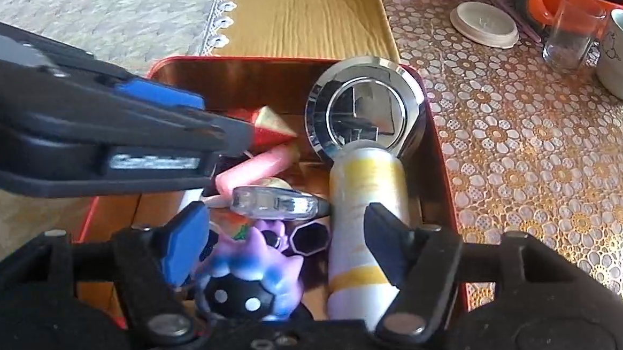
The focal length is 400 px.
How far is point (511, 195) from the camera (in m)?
0.26
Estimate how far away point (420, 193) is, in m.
0.23
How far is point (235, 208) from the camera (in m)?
0.20
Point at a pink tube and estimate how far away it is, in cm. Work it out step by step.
Pixel: (279, 158)
Edge pixels: (217, 190), (298, 148)
Span in pixels = sqrt((298 - 217)^2 + (190 - 148)^2) = 91 px
True span ≈ 5.9 cm
Depth = focal length * true span / span in pixels = 400 * 5.9 / 91 = 25.9 cm
